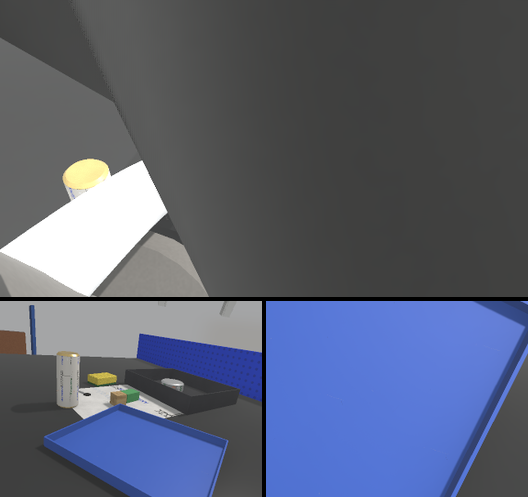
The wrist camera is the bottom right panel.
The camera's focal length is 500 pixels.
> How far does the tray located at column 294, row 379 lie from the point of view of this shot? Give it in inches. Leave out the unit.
13.3
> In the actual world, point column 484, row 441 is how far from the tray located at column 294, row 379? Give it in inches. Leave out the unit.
5.4
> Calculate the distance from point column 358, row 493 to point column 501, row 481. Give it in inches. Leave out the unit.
3.8
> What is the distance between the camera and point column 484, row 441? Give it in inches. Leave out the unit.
13.9
